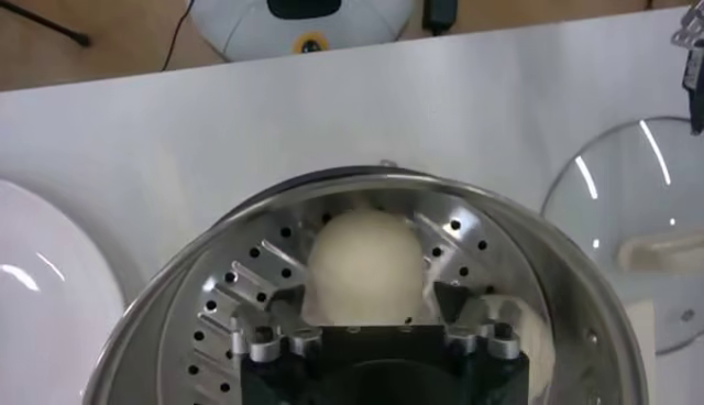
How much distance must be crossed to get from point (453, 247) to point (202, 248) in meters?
0.16

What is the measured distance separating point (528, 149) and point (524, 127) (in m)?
0.03

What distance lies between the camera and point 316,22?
0.84 meters

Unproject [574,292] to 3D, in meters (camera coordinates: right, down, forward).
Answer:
(0.133, 0.050, 0.217)

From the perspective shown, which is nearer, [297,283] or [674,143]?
[297,283]

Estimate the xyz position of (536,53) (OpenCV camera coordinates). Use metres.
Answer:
(0.200, -0.171, 0.396)

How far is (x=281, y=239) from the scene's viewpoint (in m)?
0.23

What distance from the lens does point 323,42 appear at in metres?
0.84

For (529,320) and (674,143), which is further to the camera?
(674,143)

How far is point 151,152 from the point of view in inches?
14.17

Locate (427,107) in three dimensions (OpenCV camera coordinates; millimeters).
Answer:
(77, -109, 388)

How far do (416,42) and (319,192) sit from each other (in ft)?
0.93

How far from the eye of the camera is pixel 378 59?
1.236 ft

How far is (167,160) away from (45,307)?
0.19 meters

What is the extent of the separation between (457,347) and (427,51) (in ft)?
1.07

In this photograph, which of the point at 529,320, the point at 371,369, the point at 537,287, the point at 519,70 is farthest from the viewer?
the point at 519,70

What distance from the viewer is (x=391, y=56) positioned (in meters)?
0.38

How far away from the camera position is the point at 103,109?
0.35 metres

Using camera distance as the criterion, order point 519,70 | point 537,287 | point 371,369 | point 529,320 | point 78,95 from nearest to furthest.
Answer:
1. point 371,369
2. point 529,320
3. point 537,287
4. point 78,95
5. point 519,70

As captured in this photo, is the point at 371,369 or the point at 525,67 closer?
the point at 371,369

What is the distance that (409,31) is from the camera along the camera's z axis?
3.289 feet

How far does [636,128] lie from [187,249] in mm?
485

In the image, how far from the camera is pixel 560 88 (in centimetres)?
40.2
